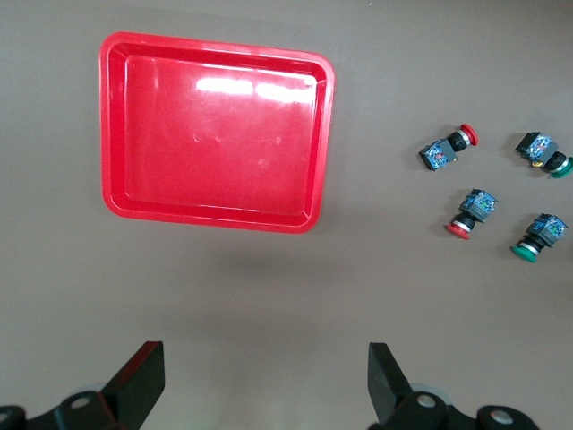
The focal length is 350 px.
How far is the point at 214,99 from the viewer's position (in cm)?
51.9

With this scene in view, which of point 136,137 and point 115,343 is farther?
point 115,343

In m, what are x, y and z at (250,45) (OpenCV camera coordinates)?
(-0.054, -0.239, 0.475)

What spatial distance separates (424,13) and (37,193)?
0.652m

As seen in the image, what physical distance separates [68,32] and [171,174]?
0.799ft

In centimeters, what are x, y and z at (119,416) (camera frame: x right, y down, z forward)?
(-5.5, 6.4, 11.1)

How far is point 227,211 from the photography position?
1.809 ft

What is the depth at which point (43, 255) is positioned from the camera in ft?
1.872

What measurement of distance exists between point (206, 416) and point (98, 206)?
1.407 feet

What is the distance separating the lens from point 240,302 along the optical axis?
0.595m

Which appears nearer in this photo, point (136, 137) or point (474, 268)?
point (136, 137)

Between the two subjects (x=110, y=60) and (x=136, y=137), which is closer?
(x=110, y=60)

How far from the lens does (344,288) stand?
0.592 metres

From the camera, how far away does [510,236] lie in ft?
1.891

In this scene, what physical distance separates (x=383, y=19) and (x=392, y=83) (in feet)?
0.296

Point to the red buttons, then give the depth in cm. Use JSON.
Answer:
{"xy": [449, 150], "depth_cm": 51.4}

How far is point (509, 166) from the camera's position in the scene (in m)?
0.550

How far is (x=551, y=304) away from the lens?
23.83 inches

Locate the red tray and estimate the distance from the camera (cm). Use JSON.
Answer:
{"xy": [214, 129], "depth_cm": 52.9}
